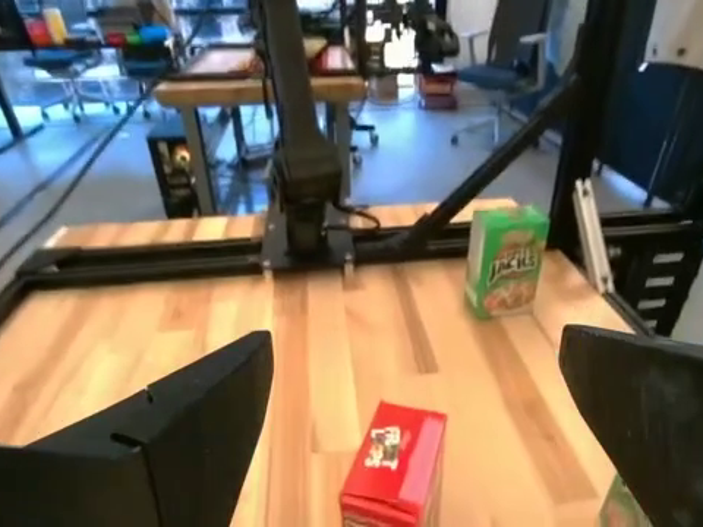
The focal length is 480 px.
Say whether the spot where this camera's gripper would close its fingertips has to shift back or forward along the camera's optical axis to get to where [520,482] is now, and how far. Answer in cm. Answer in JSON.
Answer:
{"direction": "forward", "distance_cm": 26.2}

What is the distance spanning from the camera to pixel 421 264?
0.662 m

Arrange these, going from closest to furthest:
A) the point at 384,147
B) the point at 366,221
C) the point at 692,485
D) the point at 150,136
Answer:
the point at 692,485, the point at 366,221, the point at 150,136, the point at 384,147

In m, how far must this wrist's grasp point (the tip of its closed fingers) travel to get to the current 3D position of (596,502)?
0.341

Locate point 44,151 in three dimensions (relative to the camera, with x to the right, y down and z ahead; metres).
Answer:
(-2.424, -0.886, 3.844)

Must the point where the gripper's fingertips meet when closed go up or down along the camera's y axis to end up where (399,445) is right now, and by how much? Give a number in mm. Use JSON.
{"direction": "down", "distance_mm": 82}

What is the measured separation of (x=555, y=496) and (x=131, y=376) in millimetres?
412

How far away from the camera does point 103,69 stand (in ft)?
13.168

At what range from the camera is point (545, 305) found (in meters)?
0.570

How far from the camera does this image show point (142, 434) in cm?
6.3

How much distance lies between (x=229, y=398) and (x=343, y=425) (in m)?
0.366

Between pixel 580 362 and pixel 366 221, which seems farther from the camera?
pixel 366 221

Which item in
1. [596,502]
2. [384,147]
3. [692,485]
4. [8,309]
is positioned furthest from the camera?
[384,147]

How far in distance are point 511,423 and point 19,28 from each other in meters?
4.371

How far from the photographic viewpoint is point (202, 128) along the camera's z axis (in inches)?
77.18

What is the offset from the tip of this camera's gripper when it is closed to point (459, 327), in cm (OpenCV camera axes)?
(10.9, 5.3, 43.2)

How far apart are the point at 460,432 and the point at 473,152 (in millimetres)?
3429

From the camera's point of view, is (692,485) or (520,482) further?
(520,482)

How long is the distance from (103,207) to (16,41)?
1744 mm

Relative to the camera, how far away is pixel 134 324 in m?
0.568

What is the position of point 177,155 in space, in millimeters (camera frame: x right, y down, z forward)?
(-918, -571, 2563)

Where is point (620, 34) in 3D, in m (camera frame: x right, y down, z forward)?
(0.306, -0.261, 0.524)

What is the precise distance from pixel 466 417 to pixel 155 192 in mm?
2939

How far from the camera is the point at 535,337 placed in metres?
0.520

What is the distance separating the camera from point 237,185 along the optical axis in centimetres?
276.1

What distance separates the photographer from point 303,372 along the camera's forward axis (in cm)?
48.8

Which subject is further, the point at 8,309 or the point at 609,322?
the point at 8,309
